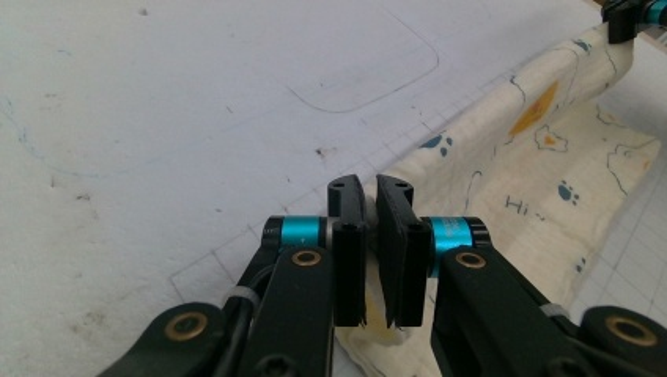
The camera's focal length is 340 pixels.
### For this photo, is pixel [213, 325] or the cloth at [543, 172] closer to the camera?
Pixel [213, 325]

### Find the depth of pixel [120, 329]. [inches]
4.9 inches

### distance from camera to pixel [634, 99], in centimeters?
33.2 centimeters

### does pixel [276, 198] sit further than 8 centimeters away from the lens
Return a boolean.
True

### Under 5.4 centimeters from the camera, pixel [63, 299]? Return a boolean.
False

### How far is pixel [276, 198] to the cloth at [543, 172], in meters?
0.177 meters

